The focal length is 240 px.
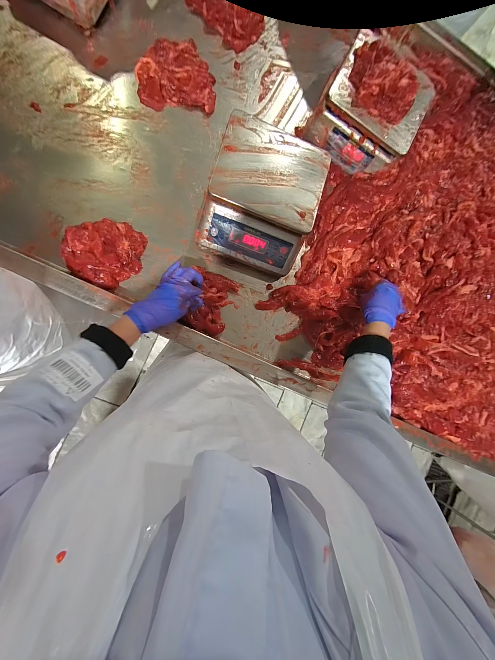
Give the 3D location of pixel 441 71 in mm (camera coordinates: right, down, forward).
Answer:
(534, -712, 647)

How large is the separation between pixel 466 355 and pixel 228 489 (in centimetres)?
71.4

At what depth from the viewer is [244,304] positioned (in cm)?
56.6

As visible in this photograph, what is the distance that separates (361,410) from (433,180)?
0.62 metres

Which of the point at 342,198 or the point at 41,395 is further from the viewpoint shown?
the point at 342,198

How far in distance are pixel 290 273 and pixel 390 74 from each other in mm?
437

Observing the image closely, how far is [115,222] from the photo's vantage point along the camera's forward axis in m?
0.50

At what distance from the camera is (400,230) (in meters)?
0.57

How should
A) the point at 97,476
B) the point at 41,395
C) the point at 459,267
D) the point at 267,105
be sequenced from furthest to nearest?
the point at 267,105 > the point at 459,267 > the point at 41,395 > the point at 97,476

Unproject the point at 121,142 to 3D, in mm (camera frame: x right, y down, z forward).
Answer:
(-282, -420, 528)

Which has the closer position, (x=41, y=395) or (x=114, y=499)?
(x=114, y=499)

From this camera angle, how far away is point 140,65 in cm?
51.2

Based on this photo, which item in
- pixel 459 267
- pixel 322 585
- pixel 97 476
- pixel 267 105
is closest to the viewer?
pixel 322 585

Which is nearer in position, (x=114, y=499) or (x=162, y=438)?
(x=114, y=499)

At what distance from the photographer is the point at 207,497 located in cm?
12.7

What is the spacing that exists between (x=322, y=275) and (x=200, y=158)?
408mm

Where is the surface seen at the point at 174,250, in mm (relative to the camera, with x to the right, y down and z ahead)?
(-167, -183, 540)

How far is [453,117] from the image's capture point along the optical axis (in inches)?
25.38

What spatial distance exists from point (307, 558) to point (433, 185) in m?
0.80

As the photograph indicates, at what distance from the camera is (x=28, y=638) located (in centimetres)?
9.6

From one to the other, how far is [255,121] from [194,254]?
291mm

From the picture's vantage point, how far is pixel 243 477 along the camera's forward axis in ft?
0.48

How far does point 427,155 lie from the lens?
0.63 meters
